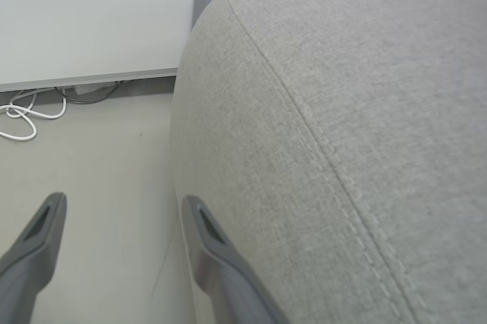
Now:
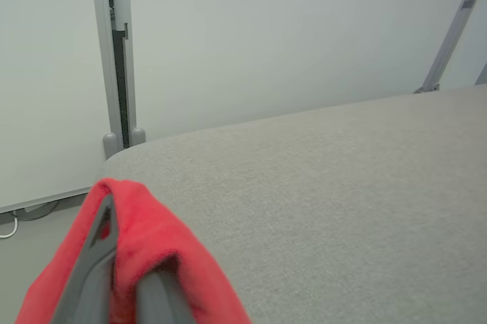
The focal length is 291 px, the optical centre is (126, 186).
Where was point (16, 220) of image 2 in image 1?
[66, 101]
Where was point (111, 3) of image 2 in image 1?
out of view
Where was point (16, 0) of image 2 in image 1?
out of view
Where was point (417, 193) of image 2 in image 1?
out of view
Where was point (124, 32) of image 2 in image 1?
out of view
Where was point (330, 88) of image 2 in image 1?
out of view
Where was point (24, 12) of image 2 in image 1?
out of view
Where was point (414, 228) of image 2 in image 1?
out of view
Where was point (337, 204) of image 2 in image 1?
out of view
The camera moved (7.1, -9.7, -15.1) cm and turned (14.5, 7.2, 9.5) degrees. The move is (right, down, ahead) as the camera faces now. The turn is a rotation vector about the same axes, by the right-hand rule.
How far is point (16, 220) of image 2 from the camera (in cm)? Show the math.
Same point in image 1: (66, 101)
Lens distortion: small
Corrected for the turn = (66, 101) rotated by (-14.5, -7.2, -9.5) degrees = (22, 189)
Disparity in y = 189 - 220 = -31 px
Pixels from centre = 189 - 186 = 3 px
Depth = (focal length * move down - pixels from centre * move ahead) / disparity = (291 * (-9.7) - 3 * (-15.1)) / (-31) = (-2822.7 - (-45.3)) / (-31) = -2777.4 / (-31) = 89.6 cm
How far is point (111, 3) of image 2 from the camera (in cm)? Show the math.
Same point in image 1: out of view, so can't triangulate
Depth ≈ 62.1 cm
